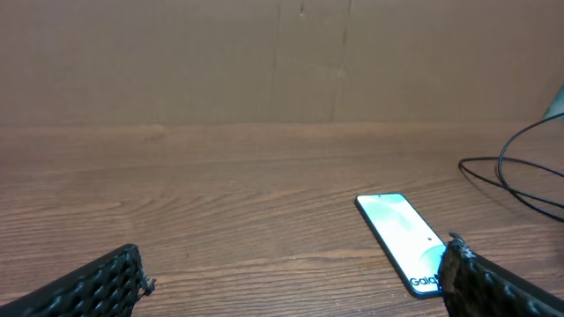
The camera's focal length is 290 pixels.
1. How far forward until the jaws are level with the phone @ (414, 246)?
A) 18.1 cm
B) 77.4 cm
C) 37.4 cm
A) 18.1 cm
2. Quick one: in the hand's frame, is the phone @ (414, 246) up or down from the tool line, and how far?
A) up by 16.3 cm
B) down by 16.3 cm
B) down by 16.3 cm
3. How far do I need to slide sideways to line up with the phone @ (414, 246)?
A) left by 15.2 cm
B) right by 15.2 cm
B) right by 15.2 cm
